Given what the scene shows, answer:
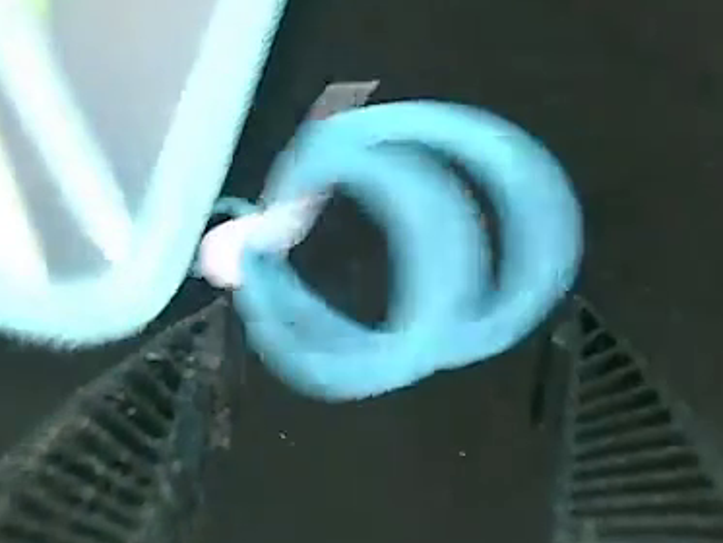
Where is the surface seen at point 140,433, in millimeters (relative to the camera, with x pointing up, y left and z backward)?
(-19, 27, -106)

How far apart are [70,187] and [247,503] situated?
0.106m

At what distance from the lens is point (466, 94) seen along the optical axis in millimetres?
258

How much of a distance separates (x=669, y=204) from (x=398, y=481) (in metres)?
0.123

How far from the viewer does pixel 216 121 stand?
0.229 m

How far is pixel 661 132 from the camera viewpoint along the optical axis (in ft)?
0.922

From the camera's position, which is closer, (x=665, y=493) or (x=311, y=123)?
(x=665, y=493)

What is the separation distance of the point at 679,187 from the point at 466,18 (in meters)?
0.091

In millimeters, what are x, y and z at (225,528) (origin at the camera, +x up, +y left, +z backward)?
(-75, 40, -262)

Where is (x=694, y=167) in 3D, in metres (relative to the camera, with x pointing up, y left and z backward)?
(0.033, -0.106, -0.287)

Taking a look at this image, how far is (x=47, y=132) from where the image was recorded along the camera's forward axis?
22.3 centimetres

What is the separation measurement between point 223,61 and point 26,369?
0.098m

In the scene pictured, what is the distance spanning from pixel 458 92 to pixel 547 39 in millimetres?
32

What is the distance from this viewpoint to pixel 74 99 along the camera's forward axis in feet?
0.736

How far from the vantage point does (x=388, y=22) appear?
0.809 feet

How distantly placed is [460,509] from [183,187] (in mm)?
136

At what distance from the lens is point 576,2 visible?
26.4 cm

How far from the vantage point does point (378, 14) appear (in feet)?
0.804

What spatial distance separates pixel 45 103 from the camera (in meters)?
0.221

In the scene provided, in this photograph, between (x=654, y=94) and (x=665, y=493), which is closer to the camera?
(x=665, y=493)
